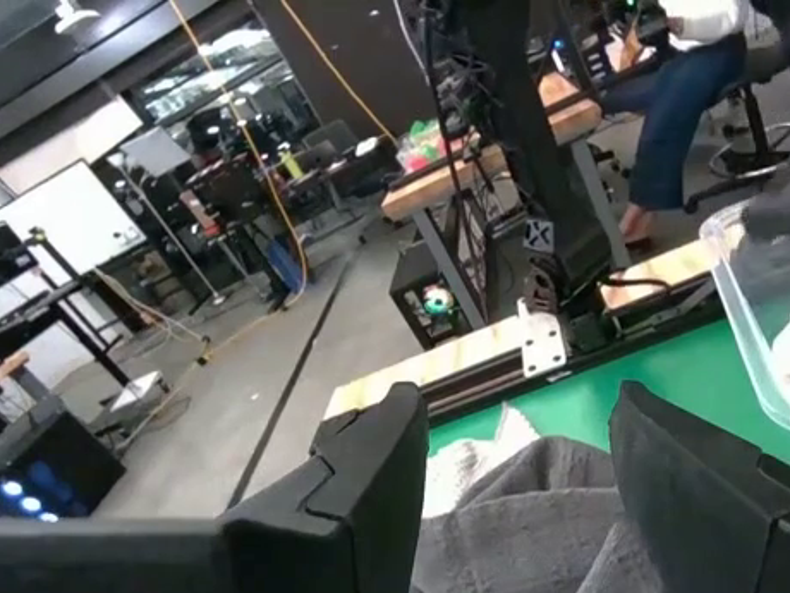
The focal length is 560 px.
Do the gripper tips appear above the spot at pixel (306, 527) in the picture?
Yes.
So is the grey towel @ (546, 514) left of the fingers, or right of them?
From what I can see, right.
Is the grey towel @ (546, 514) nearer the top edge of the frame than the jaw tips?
No.
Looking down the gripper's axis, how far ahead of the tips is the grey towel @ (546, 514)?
16.3 cm from the fingertips.
